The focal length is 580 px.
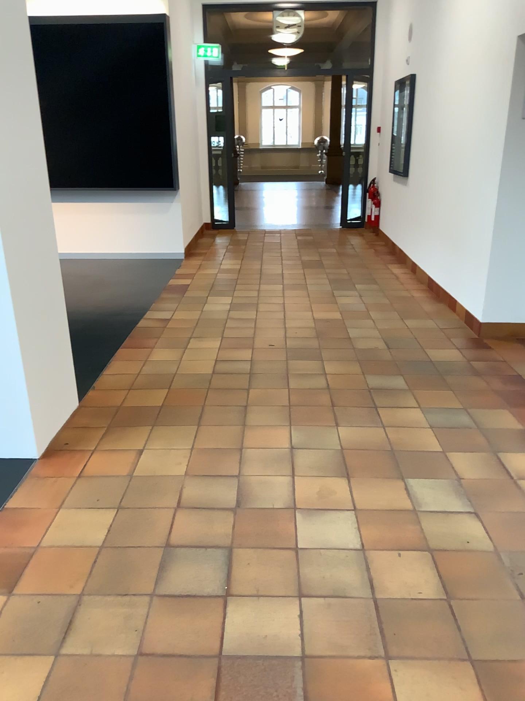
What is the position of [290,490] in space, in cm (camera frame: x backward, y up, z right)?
(-260, -66, 13)

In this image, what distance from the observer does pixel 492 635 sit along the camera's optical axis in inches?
72.2

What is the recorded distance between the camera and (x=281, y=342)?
4402mm

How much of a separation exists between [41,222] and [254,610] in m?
1.96

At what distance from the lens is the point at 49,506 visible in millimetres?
2488

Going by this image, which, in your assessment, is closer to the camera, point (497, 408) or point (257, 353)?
point (497, 408)

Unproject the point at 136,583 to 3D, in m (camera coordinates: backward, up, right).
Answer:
(-2.05, -0.85, -0.44)

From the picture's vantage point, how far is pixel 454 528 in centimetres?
233

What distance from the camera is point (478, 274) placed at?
14.7 feet

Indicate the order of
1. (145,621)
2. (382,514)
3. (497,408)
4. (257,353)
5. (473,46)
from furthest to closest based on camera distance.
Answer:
(473,46), (257,353), (497,408), (382,514), (145,621)

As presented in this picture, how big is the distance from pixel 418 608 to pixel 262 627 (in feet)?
1.73

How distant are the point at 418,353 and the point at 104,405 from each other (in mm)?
2214

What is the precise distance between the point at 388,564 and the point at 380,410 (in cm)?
128

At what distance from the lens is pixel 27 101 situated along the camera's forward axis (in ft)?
8.58

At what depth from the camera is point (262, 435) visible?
306cm

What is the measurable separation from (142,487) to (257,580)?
0.78m

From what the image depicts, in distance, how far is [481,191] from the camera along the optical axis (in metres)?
4.43

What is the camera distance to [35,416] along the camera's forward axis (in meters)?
2.83

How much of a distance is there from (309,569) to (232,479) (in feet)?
2.21

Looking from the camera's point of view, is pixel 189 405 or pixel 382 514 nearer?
pixel 382 514

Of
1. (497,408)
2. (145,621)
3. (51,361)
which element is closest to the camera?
(145,621)

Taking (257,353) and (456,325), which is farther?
(456,325)

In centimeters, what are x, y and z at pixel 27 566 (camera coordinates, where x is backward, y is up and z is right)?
(-214, -82, -86)
